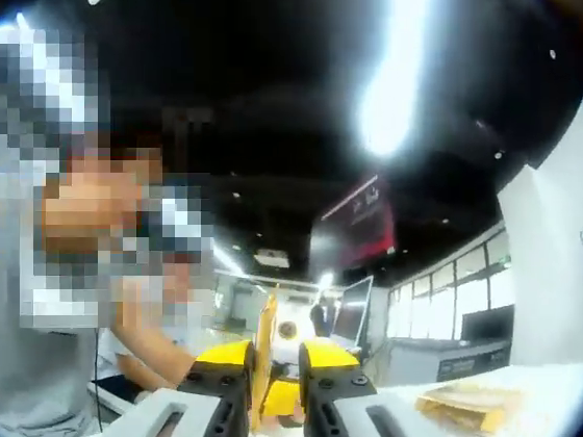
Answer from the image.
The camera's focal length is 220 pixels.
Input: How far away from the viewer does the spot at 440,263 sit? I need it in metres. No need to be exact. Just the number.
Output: 3.8
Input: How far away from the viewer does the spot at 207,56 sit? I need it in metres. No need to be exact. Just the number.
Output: 1.5
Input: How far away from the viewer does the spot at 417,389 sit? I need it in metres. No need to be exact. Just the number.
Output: 0.4
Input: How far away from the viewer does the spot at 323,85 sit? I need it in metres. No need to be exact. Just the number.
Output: 1.7
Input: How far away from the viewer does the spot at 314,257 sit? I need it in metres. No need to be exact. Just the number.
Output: 1.1
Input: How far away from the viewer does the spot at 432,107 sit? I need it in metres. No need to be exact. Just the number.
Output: 1.6
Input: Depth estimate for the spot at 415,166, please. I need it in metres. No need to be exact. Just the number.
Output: 2.2
